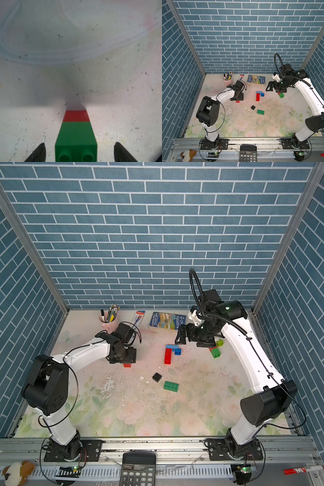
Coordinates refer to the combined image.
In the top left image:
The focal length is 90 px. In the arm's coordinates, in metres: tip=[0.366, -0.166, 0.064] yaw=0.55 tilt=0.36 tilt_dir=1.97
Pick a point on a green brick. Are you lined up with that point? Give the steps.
Green brick: at (76, 139)
Spot straight below the gripper: (79, 144)
Offset right in the image ≈ -0.004 m
Offset up in the image ≈ 0.017 m
Image right, in the arm's axes = (cos(yaw), sin(yaw)) = (cos(0.55), sin(0.55)) = (0.853, 0.523)
Image up, in the arm's axes = (-sin(yaw), cos(yaw)) = (-0.523, 0.853)
Move = offset right × image right + offset up × image up = -0.004 × (0.853, 0.523) + 0.017 × (-0.523, 0.853) = (-0.012, 0.012) m
Target = tip + move = (0.366, -0.166) + (-0.012, 0.012) = (0.354, -0.154) m
Length of the move = √((-0.012)² + 0.012²) = 0.017 m
Lined up (within 0.02 m)? 0.017 < 0.02, so yes
